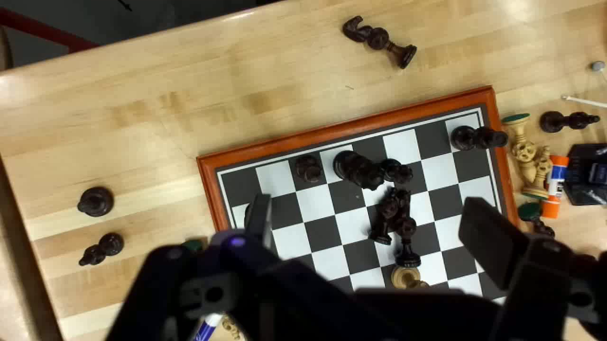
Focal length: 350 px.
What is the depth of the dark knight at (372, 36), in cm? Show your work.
True size ~ 9.0 cm
Edge pixels: (346, 21), (411, 59)
Apparent size = sqrt((411 - 346)**2 + (59 - 21)**2) = 75 px
Distance from the camera = focal length * true size / apparent size = 350 * 9.0 / 75 = 42.0 cm
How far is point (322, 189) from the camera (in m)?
0.425
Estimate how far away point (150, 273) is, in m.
0.097
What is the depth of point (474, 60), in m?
0.440
